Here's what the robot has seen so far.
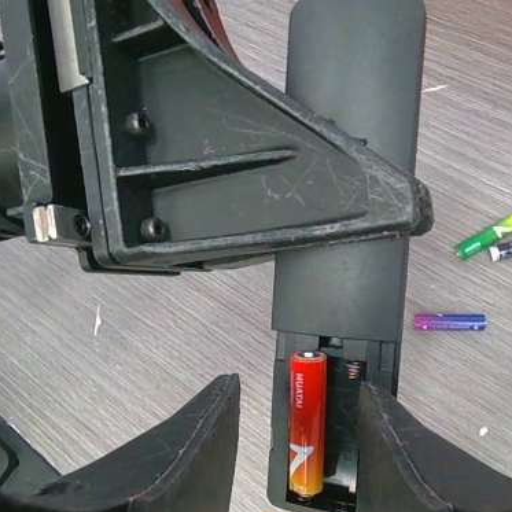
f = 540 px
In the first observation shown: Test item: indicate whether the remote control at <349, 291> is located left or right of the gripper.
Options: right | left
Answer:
right
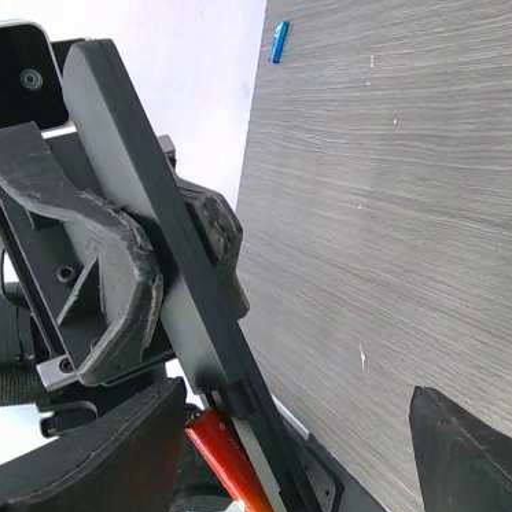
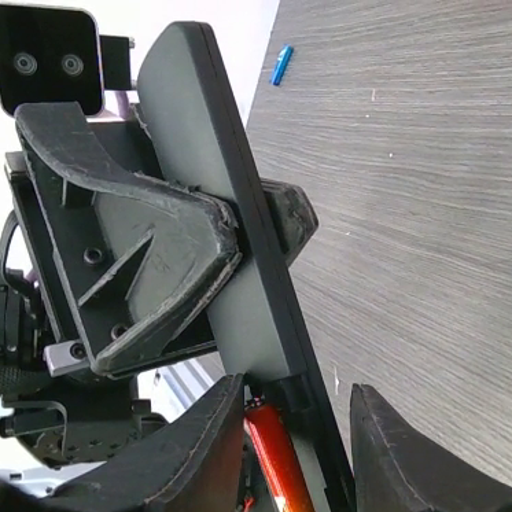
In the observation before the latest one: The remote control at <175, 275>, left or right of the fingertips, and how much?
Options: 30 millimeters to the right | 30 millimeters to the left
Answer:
30 millimeters to the left
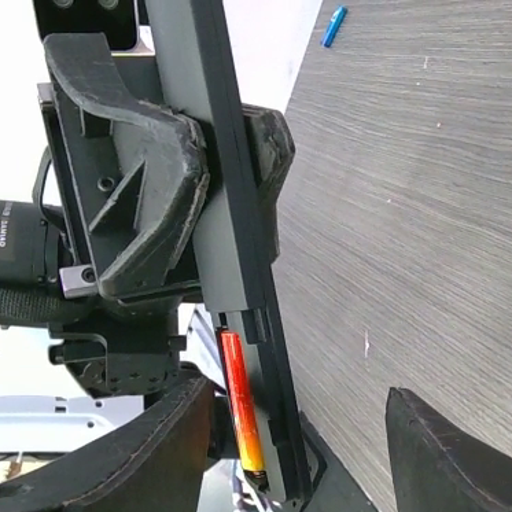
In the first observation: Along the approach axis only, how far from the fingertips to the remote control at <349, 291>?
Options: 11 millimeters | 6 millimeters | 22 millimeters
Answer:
22 millimeters
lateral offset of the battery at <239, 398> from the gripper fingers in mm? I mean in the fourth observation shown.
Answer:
16 millimeters to the left.
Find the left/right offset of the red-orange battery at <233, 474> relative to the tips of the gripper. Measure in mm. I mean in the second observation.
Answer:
17 millimeters to the left.
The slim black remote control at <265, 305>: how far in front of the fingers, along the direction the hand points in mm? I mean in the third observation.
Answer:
8 millimeters.
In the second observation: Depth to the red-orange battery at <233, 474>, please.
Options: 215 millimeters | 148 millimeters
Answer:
148 millimeters
